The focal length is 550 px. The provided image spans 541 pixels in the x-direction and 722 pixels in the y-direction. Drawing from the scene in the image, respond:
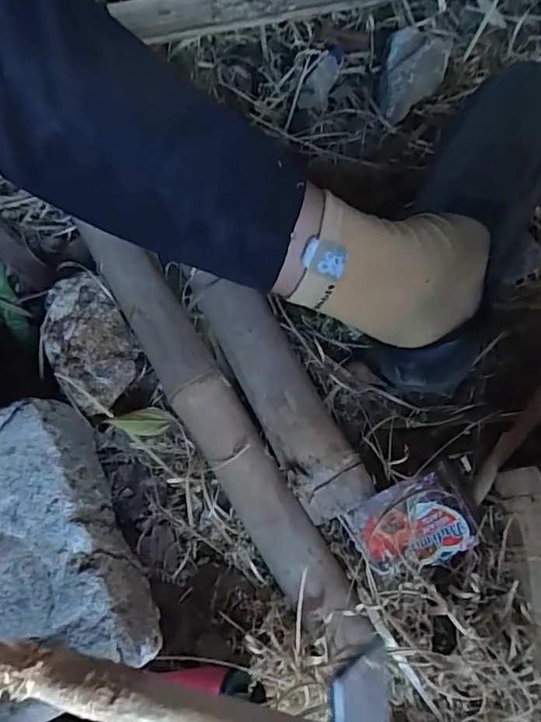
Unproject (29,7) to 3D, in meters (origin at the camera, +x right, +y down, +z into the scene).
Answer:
(-0.139, -0.204, 0.317)

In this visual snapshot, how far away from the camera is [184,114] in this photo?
34.3 centimetres

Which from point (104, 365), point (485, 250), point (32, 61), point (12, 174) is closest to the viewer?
point (32, 61)

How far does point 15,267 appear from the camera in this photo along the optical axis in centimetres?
50.6

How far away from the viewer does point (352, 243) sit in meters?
0.377

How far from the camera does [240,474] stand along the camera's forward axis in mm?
415

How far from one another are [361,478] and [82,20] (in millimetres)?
351

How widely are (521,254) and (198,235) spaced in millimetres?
289

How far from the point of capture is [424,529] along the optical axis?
412 mm

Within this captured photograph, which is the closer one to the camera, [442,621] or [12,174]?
[12,174]

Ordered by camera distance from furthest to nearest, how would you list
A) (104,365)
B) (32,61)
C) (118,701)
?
(104,365)
(32,61)
(118,701)

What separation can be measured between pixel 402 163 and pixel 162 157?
10.91 inches

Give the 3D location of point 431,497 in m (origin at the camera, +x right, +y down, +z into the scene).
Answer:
(0.122, 0.103, 0.414)

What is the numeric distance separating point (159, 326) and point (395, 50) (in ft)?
1.173

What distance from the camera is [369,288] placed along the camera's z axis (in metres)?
0.390

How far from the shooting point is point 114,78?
0.335 metres

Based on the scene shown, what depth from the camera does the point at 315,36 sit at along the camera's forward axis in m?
0.529

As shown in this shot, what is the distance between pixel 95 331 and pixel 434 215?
27.8 cm

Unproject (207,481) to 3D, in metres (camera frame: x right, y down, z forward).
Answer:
(-0.050, 0.096, 0.436)

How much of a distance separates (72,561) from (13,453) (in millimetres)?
80

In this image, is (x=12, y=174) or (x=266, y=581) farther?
(x=266, y=581)

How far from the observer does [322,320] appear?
1.612 feet

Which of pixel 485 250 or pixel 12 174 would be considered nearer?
pixel 12 174
